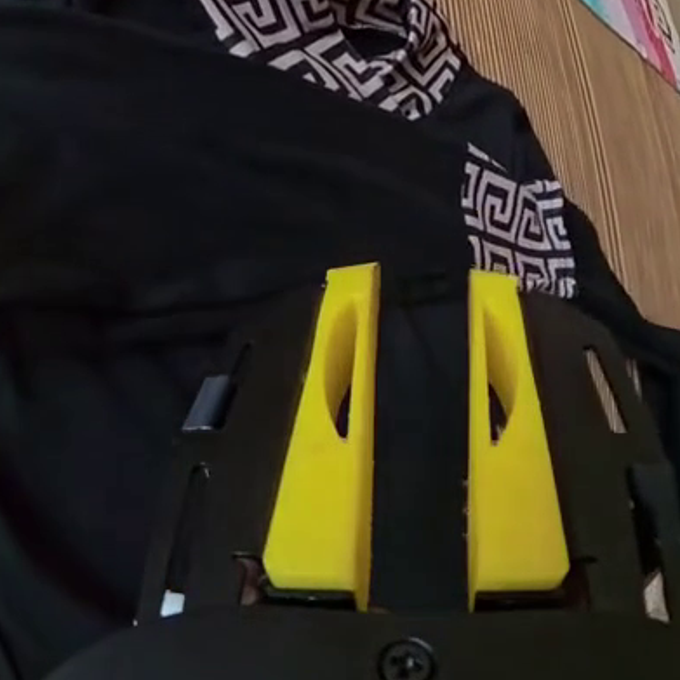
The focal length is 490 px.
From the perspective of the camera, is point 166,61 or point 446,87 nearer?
point 166,61

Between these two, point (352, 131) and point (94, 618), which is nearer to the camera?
point (94, 618)

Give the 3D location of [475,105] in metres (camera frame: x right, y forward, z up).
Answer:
(0.104, 0.348, 0.186)

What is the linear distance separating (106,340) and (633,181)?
0.650 meters

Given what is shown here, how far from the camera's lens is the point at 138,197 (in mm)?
202

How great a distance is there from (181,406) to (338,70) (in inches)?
8.52

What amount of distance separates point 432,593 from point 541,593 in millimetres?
244

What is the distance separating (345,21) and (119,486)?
1.000 ft

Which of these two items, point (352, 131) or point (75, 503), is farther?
point (352, 131)

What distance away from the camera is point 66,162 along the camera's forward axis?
181mm

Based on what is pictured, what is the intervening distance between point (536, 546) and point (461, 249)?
0.886 ft

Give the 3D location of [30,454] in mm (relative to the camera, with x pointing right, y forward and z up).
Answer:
(-121, 172, -46)

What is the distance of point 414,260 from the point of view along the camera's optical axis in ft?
0.966

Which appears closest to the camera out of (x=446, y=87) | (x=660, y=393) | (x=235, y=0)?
(x=235, y=0)

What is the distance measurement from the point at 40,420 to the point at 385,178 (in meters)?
0.219

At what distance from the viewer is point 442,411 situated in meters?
0.296

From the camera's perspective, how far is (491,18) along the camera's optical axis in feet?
1.331

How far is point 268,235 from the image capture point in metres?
0.241

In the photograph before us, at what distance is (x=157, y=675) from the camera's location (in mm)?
51

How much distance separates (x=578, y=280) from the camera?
0.401 m

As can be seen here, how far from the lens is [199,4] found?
0.222 meters

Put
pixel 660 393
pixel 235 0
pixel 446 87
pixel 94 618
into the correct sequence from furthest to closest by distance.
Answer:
pixel 660 393 → pixel 446 87 → pixel 235 0 → pixel 94 618

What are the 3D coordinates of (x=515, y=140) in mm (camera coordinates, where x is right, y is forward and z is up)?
(143, 366, 166)
